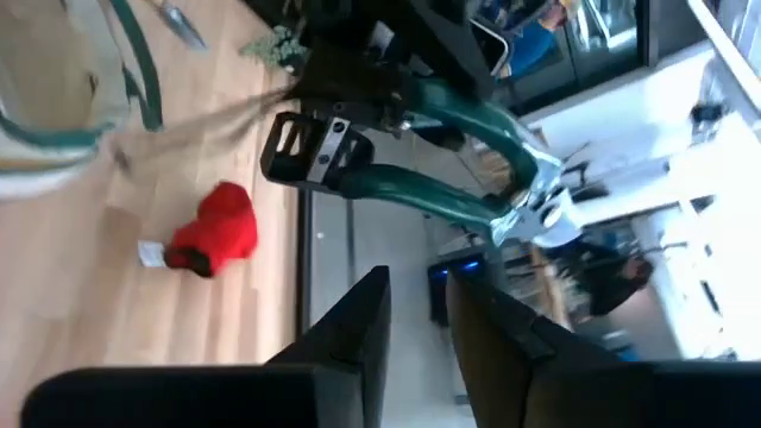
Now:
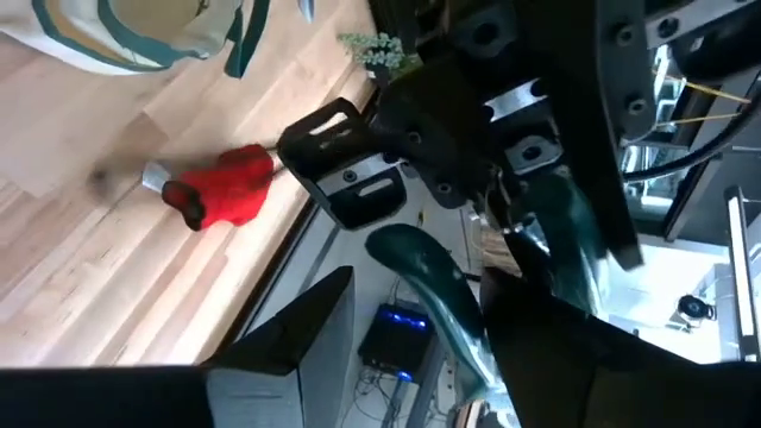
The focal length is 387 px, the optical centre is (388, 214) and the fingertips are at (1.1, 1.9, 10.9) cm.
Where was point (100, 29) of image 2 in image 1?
[17, 146]
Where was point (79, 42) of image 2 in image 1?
[9, 167]
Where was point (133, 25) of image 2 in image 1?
[43, 128]
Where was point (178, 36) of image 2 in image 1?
[88, 118]
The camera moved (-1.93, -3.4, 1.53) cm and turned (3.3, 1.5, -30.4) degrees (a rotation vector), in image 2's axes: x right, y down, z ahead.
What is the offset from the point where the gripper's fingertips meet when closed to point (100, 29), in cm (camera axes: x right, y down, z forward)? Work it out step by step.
Match in image 1: (17, 146)
Lens distortion: small
Without the rotation = (17, 146) rotated by (-3.3, -1.5, 30.4) degrees = (87, -14)
Parallax in y = -14 − 29 = -43 px
Pixels from centre = -14 − 214 = -228 px
Depth = (focal length × move down − pixels from centre × move ahead) ÷ parallax = (387 × (-3.4) − (-228) × 1.53) ÷ (-43) = (-1315.8 − (-348.84)) ÷ (-43) = -966.96 ÷ (-43) = 22.5 cm
Right of the camera ≈ -17.0 cm
Down from the camera ≈ -11.0 cm
From the fingertips = (right, down, depth) − fingertips = (-17.0, -11.0, 22.5) − (1.1, 1.9, 10.9) = (-18.1, -12.9, 11.6) cm
Is that point where the fingertips would close? no
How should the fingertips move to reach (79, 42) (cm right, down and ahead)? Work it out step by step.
Match in image 1: (9, 167)
Lens distortion: small
Without the rotation = (9, 167) rotated by (-3.3, -1.5, 30.4) degrees = (68, -1)
Parallax in y = -1 − 42 = -43 px
Pixels from centre = -1 − 214 = -215 px
Depth = (focal length × move down − pixels from centre × move ahead) ÷ parallax = (387 × (-3.4) − (-215) × 1.53) ÷ (-43) = (-1315.8 − (-328.95)) ÷ (-43) = -986.85 ÷ (-43) = 22.9 cm
Right of the camera ≈ -18.6 cm
Down from the camera ≈ -10.4 cm
From the fingertips = (right, down, depth) − fingertips = (-18.6, -10.4, 22.9) − (1.1, 1.9, 10.9) = (-19.7, -12.3, 12.0) cm
Is that point where the fingertips would close? no
